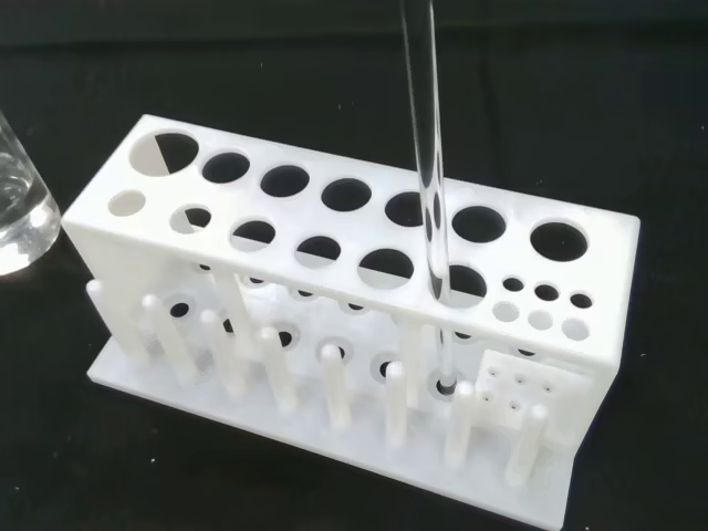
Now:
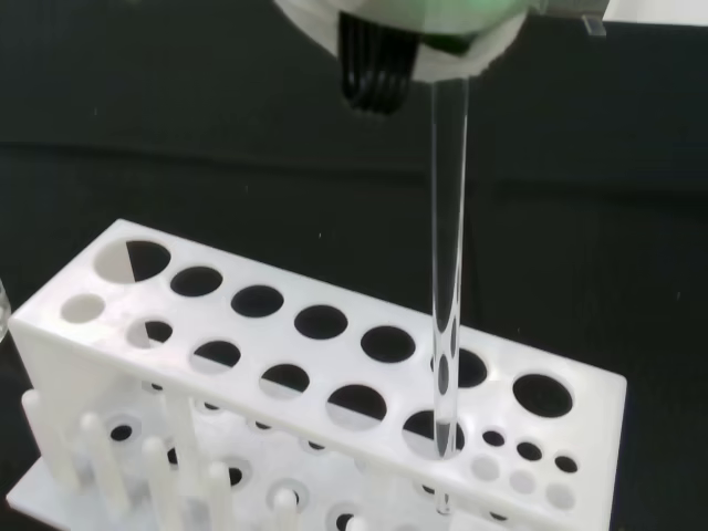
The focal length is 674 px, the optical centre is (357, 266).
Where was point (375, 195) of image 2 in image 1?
[390, 59]
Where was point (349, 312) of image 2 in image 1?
[371, 183]
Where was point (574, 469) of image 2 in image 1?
[589, 304]
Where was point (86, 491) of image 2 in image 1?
[157, 362]
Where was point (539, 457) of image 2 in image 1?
[555, 297]
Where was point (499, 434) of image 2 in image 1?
[518, 280]
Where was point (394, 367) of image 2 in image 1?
[418, 230]
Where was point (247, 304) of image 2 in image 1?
[275, 185]
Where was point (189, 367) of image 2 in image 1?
[231, 247]
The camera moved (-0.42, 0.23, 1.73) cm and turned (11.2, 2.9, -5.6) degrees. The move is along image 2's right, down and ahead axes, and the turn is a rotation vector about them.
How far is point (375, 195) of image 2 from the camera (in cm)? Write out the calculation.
Match in image 1: (390, 59)
Lens distortion: small
Without the rotation = (390, 59) rotated by (-11.2, -2.9, 5.6) degrees = (368, 199)
Disparity in x = 368 - 375 = -7 px, too small to triangulate
Depth by eye: about 48.2 cm
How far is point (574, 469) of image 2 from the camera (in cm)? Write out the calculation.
Match in image 1: (589, 304)
Lens distortion: small
Without the rotation = (589, 304) rotated by (-11.2, -2.9, 5.6) degrees = (547, 459)
Disparity in x = 547 - 574 = -27 px
Pixels from centre = 547 - 357 = 190 px
Depth = (focal length * move right - pixels from centre * move ahead) / disparity = (674 * (-0.42) - 190 * 1.73) / (-27) = (-283.08 - 328.7) / (-27) = -611.78 / (-27) = 22.7 cm
